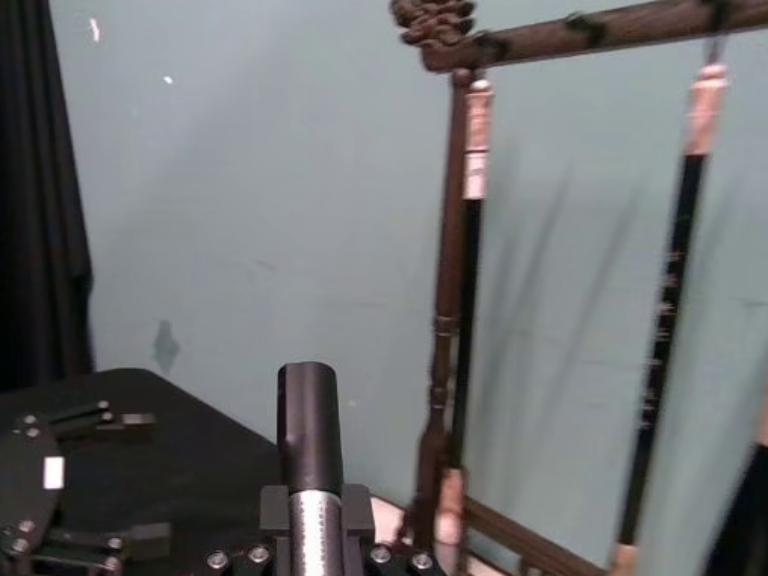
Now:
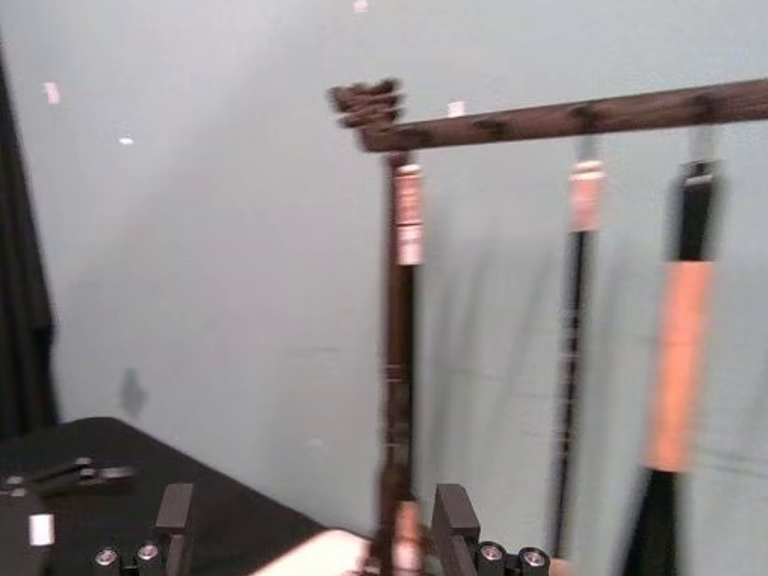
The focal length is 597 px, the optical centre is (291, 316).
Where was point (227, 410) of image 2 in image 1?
[256, 365]
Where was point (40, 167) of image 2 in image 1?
[81, 110]
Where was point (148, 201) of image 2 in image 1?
[186, 147]
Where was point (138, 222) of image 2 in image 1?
[175, 169]
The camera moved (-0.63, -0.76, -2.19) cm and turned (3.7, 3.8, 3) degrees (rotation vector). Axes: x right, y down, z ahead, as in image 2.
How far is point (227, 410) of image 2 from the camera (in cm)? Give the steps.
In image 1: (256, 365)
Lens distortion: small
Without the rotation = (256, 365) rotated by (-3.7, -3.8, -3) degrees = (219, 407)
Shift in x = 219 - 227 = -8 px, too small to triangulate
Depth by eye ≈ 71.9 cm
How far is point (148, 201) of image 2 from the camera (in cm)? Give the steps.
In image 1: (186, 147)
Lens distortion: small
Without the rotation = (186, 147) rotated by (-3.7, -3.8, -3) degrees = (139, 193)
Shift in x = 139 - 148 = -9 px, too small to triangulate
Depth by eye ≈ 77.4 cm
